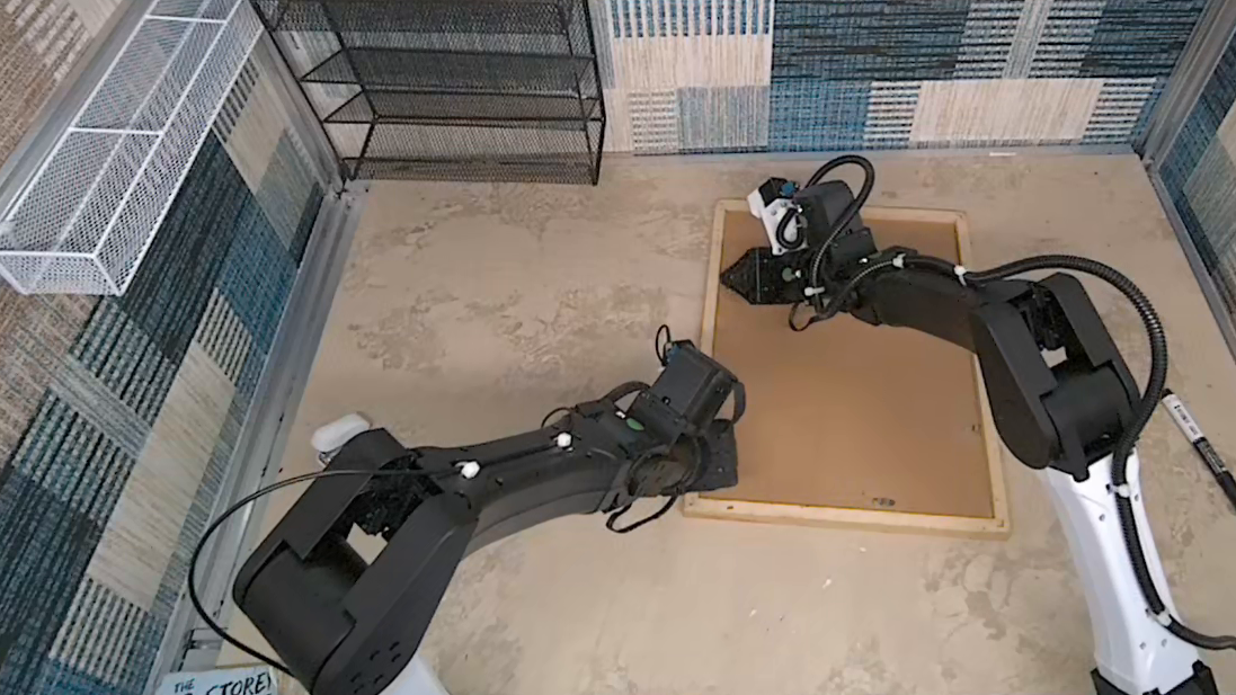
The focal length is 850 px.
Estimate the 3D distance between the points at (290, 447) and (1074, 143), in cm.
112.8
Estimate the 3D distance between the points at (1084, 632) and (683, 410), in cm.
47.0
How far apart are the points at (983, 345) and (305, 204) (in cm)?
96.6
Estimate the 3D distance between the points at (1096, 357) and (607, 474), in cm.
37.7
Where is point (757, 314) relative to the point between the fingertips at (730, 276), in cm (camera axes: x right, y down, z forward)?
3.0, 4.1, -8.1
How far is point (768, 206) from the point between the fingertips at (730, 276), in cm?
11.6
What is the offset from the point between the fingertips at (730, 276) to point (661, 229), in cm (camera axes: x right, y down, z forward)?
-9.1, -6.1, 8.1
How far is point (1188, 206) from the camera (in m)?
1.20
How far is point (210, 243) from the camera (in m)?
0.97
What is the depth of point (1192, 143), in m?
1.18
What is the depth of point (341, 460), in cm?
49.1
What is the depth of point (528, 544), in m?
0.89
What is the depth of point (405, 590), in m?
0.45
